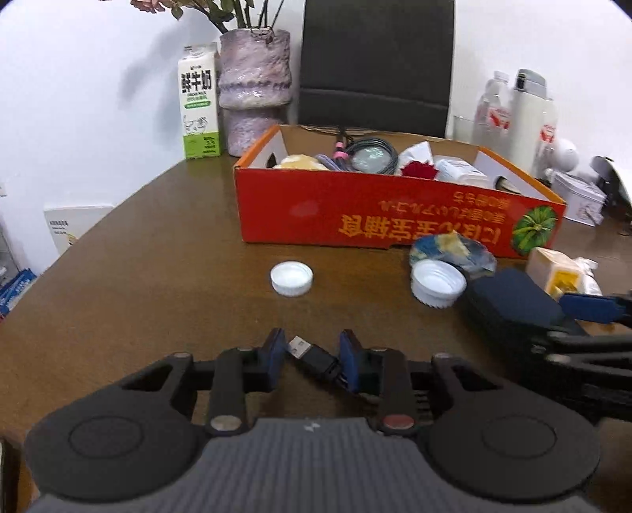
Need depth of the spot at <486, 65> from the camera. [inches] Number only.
16.8

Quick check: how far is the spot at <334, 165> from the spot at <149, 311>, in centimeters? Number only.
22.4

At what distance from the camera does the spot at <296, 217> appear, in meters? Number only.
0.242

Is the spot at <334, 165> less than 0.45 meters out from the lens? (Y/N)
Y.

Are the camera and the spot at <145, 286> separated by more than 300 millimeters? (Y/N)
N.

